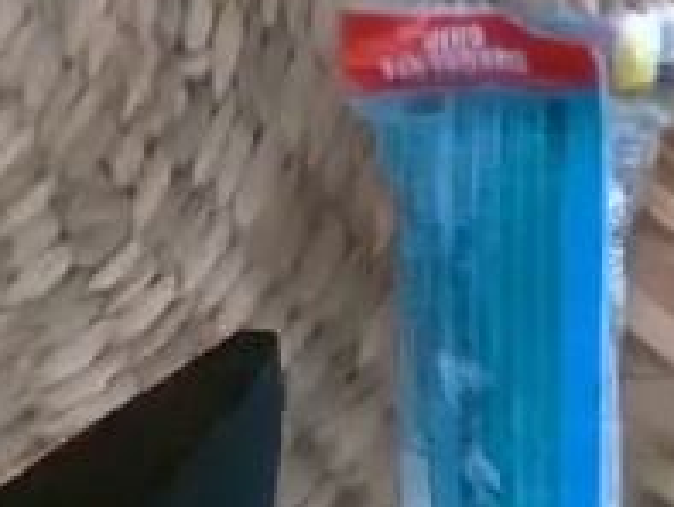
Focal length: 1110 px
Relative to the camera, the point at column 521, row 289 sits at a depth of 14 centimetres.
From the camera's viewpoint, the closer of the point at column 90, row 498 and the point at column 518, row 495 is the point at column 90, row 498.
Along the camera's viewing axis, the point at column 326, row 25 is 16 centimetres out.
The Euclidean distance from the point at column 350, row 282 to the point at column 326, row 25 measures 4 centimetres.
